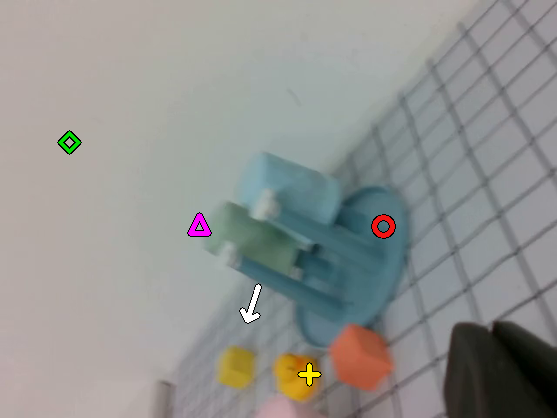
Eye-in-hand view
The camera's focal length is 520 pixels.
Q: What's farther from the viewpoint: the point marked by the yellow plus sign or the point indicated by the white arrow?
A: The point indicated by the white arrow.
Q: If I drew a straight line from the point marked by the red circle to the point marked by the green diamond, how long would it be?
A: 37.4cm.
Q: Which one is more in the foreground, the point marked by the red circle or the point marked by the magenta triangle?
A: The point marked by the red circle.
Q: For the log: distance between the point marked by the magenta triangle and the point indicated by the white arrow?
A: 13.8cm.
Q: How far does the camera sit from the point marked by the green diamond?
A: 61.3cm.
